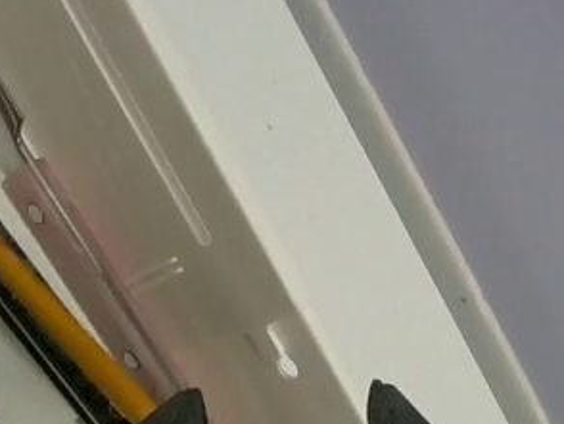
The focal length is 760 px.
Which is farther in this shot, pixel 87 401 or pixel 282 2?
pixel 282 2

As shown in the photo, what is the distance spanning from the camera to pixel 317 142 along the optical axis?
31.5 centimetres

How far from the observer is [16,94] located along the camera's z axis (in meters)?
0.206

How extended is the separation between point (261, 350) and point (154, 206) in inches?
1.79

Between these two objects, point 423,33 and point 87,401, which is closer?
point 87,401

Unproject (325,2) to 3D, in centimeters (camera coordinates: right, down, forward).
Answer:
(2.1, -9.9, 37.6)

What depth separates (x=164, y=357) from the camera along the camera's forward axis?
20.9 centimetres

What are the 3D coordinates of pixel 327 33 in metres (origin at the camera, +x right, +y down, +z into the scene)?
(0.022, -0.083, 0.368)

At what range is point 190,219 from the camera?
0.190 meters

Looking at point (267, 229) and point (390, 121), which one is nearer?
point (267, 229)

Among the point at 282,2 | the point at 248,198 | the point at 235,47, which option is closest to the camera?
the point at 248,198

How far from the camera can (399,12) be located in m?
0.366

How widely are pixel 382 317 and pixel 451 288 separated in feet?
0.254

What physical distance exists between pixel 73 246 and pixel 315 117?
142 millimetres

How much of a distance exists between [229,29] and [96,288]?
13.4 centimetres

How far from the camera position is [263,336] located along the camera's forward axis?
0.628ft

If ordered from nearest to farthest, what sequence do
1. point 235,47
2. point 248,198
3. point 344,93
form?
1. point 248,198
2. point 235,47
3. point 344,93

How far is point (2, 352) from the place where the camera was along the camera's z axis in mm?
184

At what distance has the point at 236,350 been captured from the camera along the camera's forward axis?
19.8 centimetres

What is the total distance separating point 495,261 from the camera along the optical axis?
38.1 centimetres

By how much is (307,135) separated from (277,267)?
136 millimetres

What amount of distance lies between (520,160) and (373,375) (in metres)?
0.136

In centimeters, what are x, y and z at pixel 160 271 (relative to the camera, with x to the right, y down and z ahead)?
(-3.2, 1.6, 20.2)
